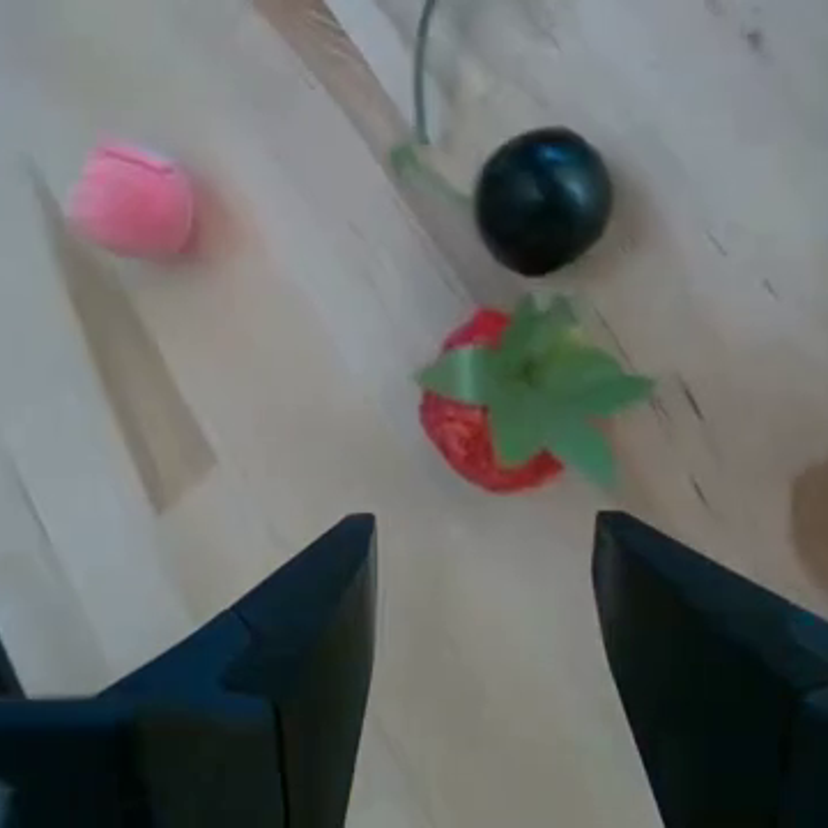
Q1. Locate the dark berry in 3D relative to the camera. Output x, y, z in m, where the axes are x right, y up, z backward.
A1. (0.020, 0.036, -0.122)

